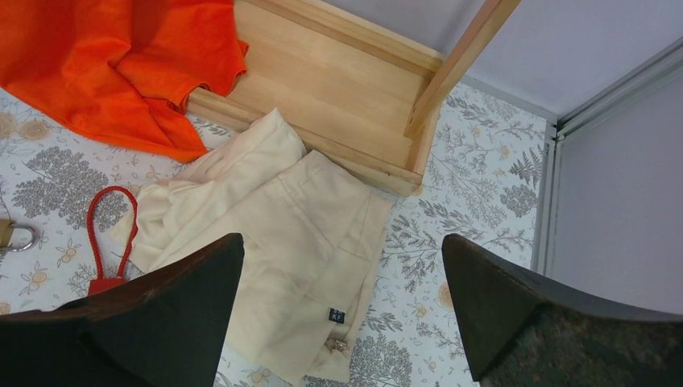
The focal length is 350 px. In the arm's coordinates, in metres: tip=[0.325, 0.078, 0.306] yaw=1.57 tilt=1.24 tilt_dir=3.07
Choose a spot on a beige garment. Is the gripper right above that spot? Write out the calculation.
Beige garment: pixel (269, 193)
Going straight down, the gripper lands at: (296, 294)
Gap right in the picture ≈ -0.037 m
Gap up in the picture ≈ 0.104 m
Picture right, in the arm's axes = (cos(yaw), sin(yaw)) = (cos(1.57), sin(1.57)) = (0.001, 1.000)
Picture up, in the arm's axes = (-sin(yaw), cos(yaw)) = (-1.000, 0.001)
Move = gap right · picture right + gap up · picture up = -0.037 · (0.001, 1.000) + 0.104 · (-1.000, 0.001) = (-0.104, -0.037) m
New position = tip + move = (0.325, 0.078) + (-0.104, -0.037) = (0.221, 0.041) m
Distance to move = √((-0.104)² + (-0.037)²) = 0.110 m
Lined up (within 0.02 m)? 0.110 ≥ 0.02, so no
